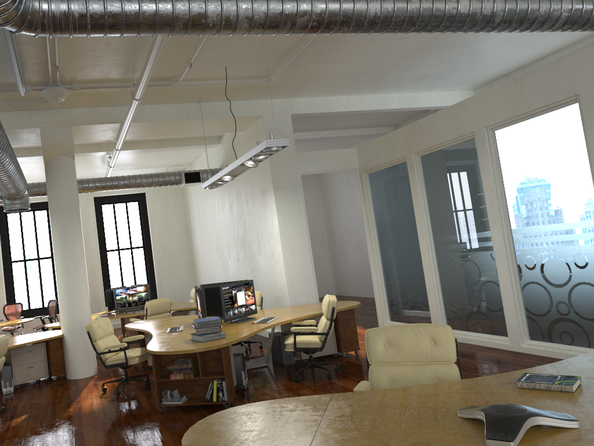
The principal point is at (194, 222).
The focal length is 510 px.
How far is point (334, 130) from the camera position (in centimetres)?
1268

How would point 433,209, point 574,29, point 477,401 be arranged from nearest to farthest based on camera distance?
1. point 477,401
2. point 574,29
3. point 433,209

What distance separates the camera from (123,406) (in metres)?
6.38

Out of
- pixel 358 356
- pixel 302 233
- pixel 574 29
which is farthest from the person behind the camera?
pixel 302 233

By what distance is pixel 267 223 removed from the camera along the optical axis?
9.71 m

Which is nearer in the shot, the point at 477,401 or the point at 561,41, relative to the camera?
the point at 477,401

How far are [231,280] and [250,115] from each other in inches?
172

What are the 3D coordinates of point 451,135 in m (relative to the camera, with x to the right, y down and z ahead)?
(3.69, -1.25, 7.37)

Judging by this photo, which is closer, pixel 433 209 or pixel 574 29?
pixel 574 29

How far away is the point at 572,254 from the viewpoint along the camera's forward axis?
5.88 meters

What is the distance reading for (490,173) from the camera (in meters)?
6.78

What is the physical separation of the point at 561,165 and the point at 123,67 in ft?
18.1

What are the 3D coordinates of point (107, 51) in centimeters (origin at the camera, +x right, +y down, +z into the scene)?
(-111, -217, 654)

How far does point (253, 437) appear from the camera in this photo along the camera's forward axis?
2.63 metres

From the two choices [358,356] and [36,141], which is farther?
[36,141]

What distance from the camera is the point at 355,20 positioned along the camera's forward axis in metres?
4.12

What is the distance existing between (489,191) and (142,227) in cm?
1066

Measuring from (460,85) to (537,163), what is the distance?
4487 mm

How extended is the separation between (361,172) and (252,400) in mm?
5364

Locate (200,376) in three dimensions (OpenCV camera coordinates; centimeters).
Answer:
(7, 172, 576)

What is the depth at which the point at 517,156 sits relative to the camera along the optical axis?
254 inches

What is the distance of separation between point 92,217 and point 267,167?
289 inches

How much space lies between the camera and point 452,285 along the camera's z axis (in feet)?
25.5
